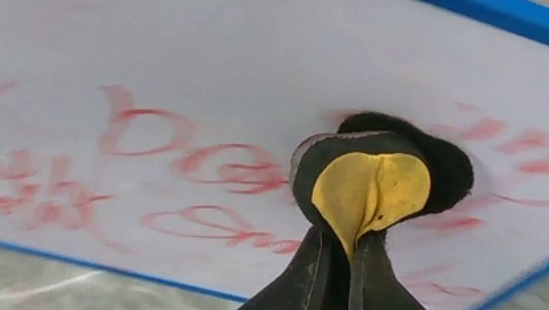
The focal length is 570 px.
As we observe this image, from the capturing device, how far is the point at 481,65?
0.411 feet

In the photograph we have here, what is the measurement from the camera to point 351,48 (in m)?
0.133

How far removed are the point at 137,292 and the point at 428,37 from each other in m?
0.229

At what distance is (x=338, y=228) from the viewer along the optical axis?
0.129 m

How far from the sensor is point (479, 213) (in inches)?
6.67

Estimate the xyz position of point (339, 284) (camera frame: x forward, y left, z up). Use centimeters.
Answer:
(10.7, -1.2, -2.4)

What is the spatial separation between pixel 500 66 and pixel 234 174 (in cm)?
9.8

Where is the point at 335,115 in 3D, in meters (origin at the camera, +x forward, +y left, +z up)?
(0.152, -0.017, 0.011)

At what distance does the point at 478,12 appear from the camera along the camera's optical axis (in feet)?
0.384

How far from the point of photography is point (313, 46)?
136mm

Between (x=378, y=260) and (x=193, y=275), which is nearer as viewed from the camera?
(x=378, y=260)

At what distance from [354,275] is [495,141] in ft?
0.198

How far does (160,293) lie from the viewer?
0.995 ft

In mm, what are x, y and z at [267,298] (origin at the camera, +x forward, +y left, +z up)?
(96, 1, -24)

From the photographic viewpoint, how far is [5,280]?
12.38 inches

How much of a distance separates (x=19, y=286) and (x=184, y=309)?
85mm

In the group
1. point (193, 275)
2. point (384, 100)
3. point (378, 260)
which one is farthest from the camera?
point (193, 275)

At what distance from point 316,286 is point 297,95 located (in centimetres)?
6.5

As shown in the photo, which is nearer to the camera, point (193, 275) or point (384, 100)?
point (384, 100)

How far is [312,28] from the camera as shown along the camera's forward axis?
13.2cm

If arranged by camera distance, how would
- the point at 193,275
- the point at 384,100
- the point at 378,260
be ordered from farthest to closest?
1. the point at 193,275
2. the point at 384,100
3. the point at 378,260

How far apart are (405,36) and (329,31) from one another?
0.018 metres
